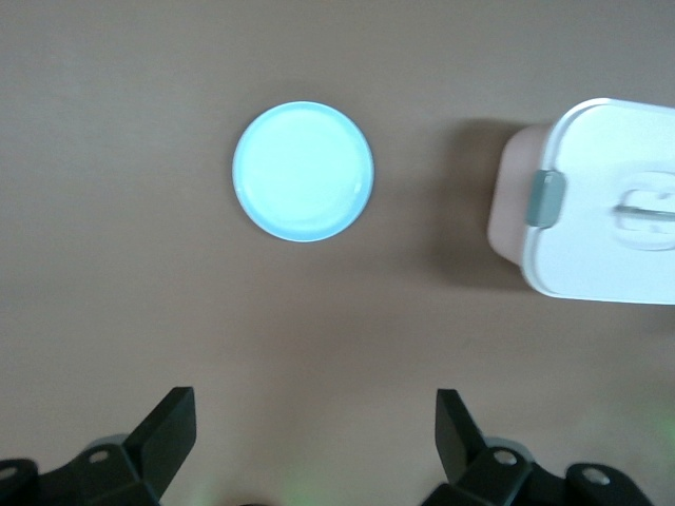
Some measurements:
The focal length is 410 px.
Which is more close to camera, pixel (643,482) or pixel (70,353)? pixel (70,353)
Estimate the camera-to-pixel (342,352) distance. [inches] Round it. 25 inches
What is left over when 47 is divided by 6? A remainder of 5
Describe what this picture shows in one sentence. A round light-blue plate-like disc and a pale lidded box with a grey clip sit on a plain greyish surface, with two black gripper fingers reaching in from the bottom.
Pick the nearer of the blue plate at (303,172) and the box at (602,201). the box
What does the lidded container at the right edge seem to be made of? It seems to be made of plastic.
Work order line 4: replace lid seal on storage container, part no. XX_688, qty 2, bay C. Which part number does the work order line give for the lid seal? The part number given is XX_688.
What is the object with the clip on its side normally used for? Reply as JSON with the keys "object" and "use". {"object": "lidded box", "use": "storing or carrying things such as food"}
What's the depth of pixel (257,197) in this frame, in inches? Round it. 22 inches
